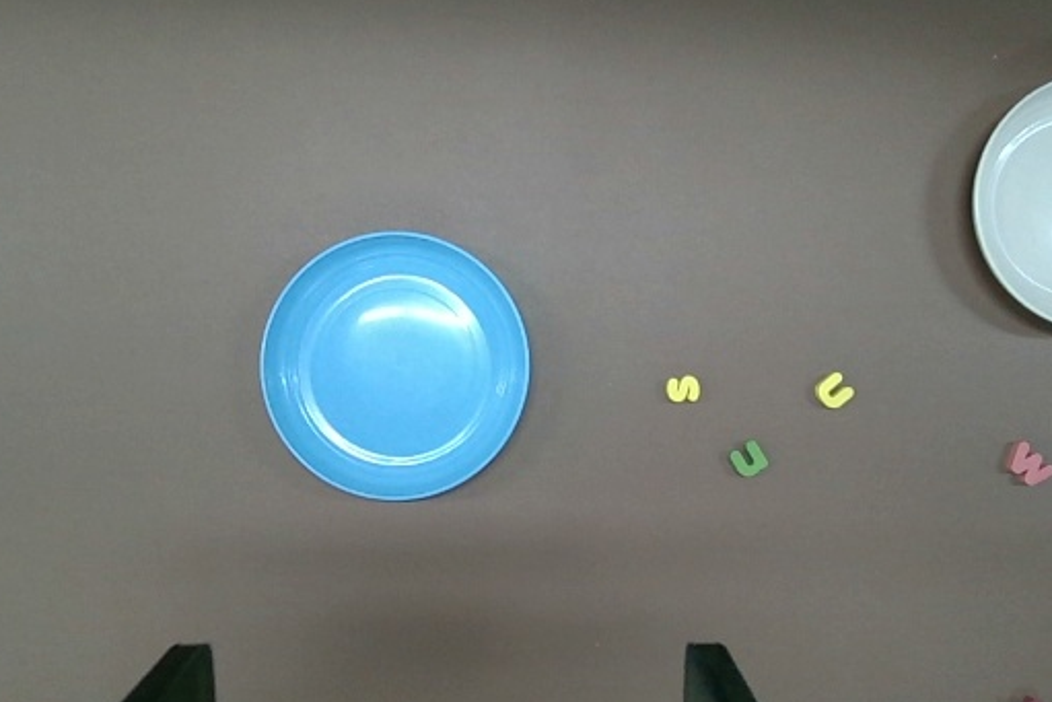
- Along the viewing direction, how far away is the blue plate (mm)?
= 603
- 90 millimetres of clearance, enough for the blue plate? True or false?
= False.
